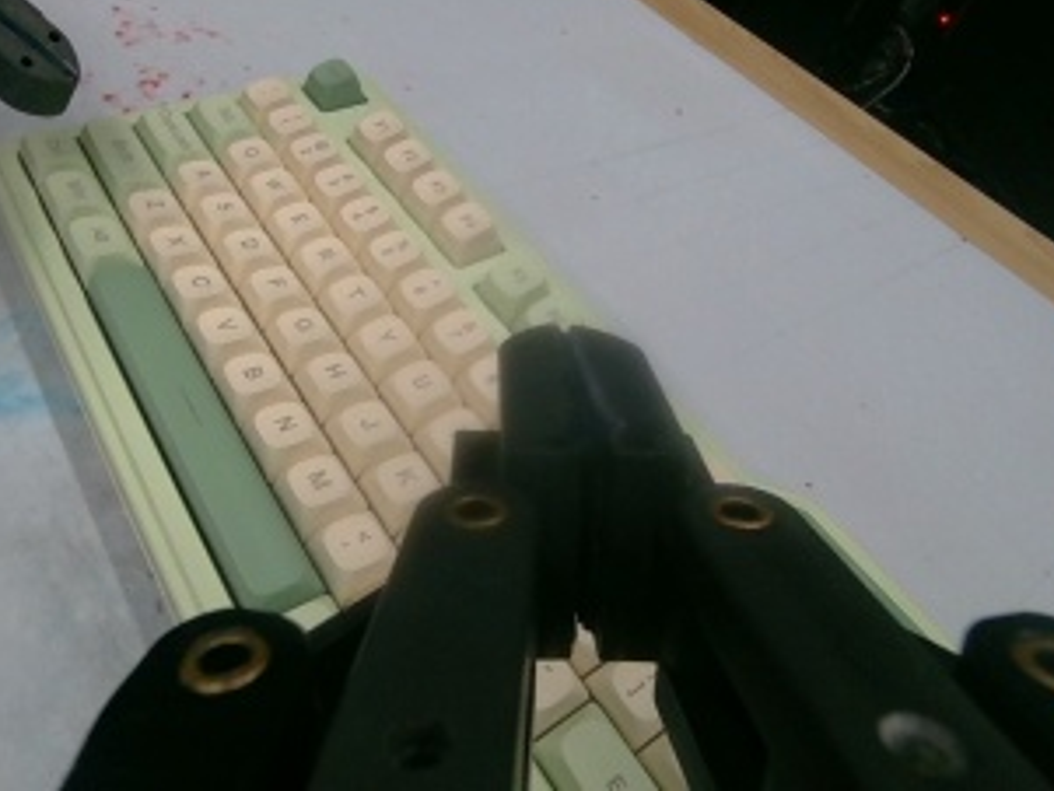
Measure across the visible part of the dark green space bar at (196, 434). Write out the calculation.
Physical size ~ 1.6 cm
Opposite edges: (167, 450), (229, 418)
Size in the image = sqrt((229 - 167)**2 + (450 - 418)**2) = 70 px
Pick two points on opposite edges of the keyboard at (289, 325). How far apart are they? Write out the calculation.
Physical size ~ 14.0 cm
Opposite edges: (89, 413), (512, 228)
Size in the image = sqrt((512 - 89)**2 + (413 - 228)**2) = 462 px
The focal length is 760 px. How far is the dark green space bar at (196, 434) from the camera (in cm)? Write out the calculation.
Distance = focal length * physical size / size in the image = 760 * 1.6 / 70 = 17.4 cm
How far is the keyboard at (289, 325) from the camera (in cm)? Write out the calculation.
Distance = focal length * physical size / size in the image = 760 * 14.0 / 462 = 23.0 cm
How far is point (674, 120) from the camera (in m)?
0.398
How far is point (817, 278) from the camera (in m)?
0.332
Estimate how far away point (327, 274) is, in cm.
23.1
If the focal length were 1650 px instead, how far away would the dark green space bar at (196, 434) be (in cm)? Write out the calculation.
Distance = focal length * physical size / size in the image = 1650 * 1.6 / 70 = 37.7 cm
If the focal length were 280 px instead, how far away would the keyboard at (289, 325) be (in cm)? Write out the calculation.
Distance = focal length * physical size / size in the image = 280 * 14.0 / 462 = 8.5 cm
